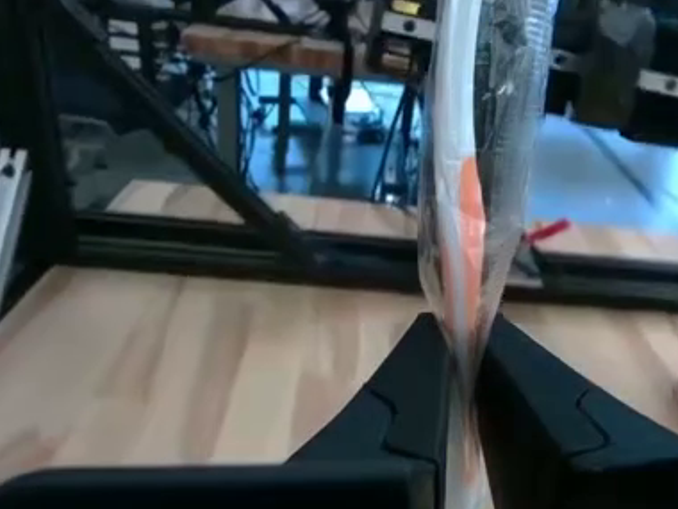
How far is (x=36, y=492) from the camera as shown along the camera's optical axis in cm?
3.6

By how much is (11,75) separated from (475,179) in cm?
46.9

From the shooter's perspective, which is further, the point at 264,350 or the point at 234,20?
the point at 234,20

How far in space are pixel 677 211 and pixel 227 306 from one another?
2.829 m

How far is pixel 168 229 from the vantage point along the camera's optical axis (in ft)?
1.916

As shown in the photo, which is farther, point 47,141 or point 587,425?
point 47,141

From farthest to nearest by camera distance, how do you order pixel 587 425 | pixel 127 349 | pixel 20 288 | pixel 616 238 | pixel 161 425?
1. pixel 616 238
2. pixel 20 288
3. pixel 127 349
4. pixel 161 425
5. pixel 587 425

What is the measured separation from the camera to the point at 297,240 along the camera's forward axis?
531mm

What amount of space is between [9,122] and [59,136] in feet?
0.114

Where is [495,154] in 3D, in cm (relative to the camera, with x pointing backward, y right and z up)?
(-10.5, 2.9, 1.9)

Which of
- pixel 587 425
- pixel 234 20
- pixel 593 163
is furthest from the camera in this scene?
pixel 593 163

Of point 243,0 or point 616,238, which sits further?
point 243,0

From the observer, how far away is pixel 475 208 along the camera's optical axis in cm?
10.6

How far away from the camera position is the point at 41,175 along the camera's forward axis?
0.510m

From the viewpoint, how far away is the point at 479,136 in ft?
0.342

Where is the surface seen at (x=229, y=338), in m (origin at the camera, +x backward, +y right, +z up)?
(-0.477, -0.085, -0.066)

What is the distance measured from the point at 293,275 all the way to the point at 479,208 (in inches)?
17.37

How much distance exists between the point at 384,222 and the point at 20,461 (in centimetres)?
39.3

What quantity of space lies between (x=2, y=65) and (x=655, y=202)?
2955 mm

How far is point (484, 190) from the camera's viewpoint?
0.348 ft

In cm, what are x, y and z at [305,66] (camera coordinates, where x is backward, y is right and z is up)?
(-144.5, -7.7, 46.2)

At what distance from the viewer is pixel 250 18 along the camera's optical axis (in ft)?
5.141

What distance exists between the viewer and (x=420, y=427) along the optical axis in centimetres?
6.4
